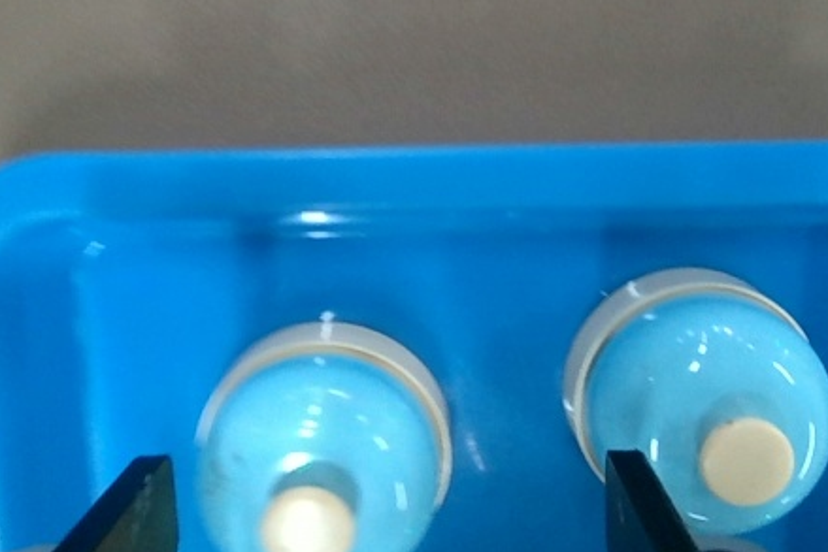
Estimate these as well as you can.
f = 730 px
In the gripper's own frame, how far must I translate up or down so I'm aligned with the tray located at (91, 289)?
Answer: up by 3.3 centimeters
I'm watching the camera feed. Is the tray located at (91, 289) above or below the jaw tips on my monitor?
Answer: above
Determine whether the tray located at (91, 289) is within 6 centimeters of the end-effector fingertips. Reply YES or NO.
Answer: NO
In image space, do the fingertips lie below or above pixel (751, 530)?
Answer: above
